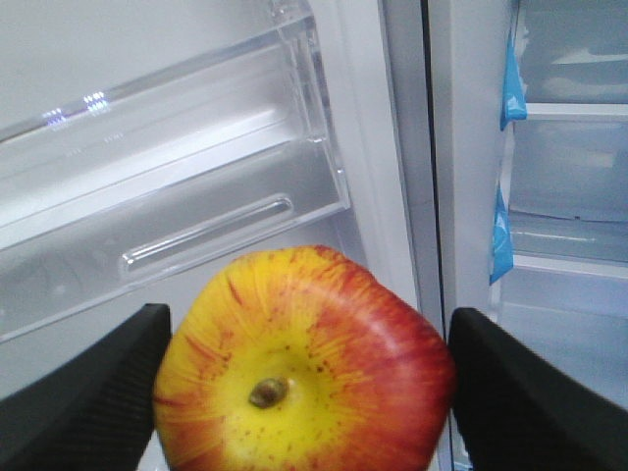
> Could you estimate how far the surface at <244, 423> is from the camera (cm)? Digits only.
9.0
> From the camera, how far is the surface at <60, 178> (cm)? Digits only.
24.4
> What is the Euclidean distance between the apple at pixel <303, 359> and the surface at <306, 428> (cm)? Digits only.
1.2
